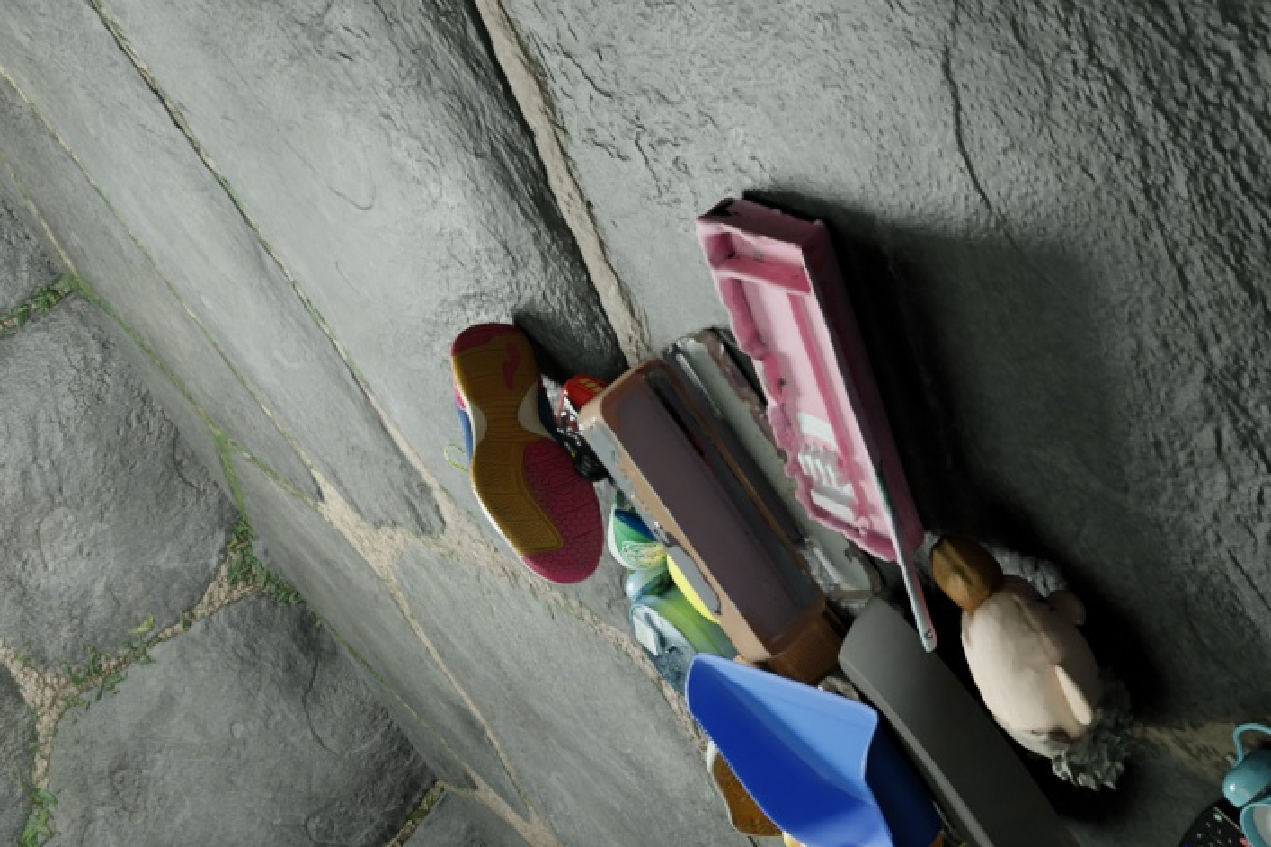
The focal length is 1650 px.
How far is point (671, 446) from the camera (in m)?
1.174
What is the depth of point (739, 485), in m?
1.062
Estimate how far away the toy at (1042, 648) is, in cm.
93.7
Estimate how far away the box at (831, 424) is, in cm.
93.4
